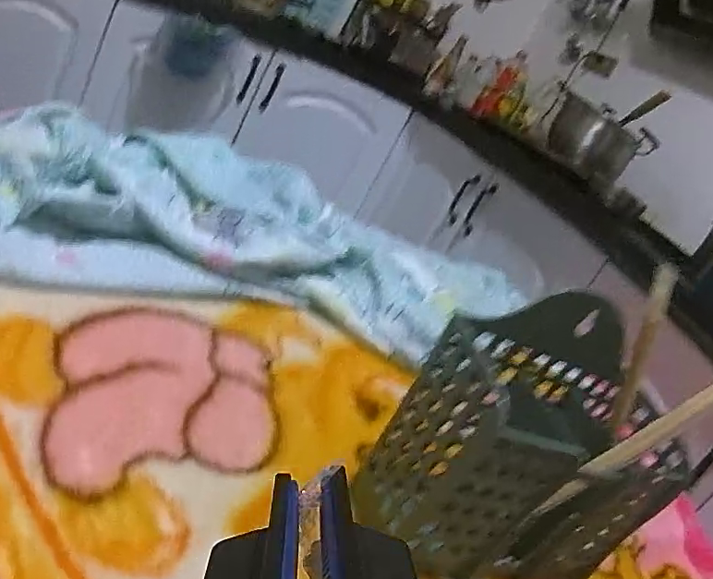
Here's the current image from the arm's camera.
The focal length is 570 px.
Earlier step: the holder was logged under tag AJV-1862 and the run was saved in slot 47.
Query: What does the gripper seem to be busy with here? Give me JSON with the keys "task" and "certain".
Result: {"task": "possibly handling the sticks or the basket they are in", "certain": false}
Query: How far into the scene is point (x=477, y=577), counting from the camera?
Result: approximately 29.2 cm
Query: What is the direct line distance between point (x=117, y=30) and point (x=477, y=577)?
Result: approximately 132.2 cm
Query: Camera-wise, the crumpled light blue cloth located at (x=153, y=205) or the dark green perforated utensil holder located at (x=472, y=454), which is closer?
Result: the dark green perforated utensil holder
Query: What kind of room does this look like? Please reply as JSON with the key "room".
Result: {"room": "kitchen"}
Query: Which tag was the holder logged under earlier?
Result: The holder was logged under tag AJV-1862.
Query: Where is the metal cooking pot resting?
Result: The metal pot is on the dark countertop in the background, above the white cabinets.
